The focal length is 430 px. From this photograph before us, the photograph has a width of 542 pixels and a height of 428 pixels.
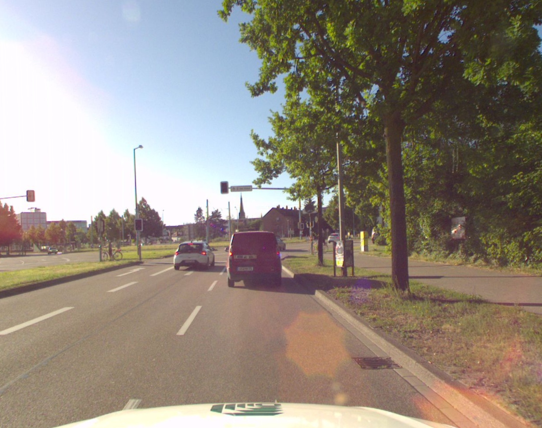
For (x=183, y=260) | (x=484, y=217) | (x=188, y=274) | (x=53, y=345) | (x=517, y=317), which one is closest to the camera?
(x=53, y=345)

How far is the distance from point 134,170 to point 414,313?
33881mm

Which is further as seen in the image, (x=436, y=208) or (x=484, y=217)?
(x=436, y=208)

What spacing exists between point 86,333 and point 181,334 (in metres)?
1.60

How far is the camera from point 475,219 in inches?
618

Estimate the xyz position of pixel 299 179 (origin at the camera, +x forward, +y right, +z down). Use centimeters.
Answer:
(2114, 123, -162)

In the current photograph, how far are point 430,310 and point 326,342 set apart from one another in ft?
7.53

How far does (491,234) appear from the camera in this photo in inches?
542

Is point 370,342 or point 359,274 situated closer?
point 370,342

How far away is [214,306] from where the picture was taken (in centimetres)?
977

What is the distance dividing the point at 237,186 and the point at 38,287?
22167 millimetres

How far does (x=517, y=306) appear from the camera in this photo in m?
7.66

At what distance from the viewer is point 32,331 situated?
23.2 feet

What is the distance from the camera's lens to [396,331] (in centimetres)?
650

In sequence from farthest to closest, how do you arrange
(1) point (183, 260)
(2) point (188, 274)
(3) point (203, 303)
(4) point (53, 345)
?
(1) point (183, 260) > (2) point (188, 274) > (3) point (203, 303) > (4) point (53, 345)

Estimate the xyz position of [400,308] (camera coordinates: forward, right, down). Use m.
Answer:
(8.23, 2.39, 1.77)

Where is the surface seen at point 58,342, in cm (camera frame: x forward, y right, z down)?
(624, -326, 192)

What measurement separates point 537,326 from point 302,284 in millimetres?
8207

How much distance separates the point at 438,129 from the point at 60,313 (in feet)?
29.9

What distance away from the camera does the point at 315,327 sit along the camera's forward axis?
24.3 feet

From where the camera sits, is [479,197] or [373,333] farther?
[479,197]

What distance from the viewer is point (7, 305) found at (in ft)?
33.5

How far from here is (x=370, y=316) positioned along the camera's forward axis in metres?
7.56
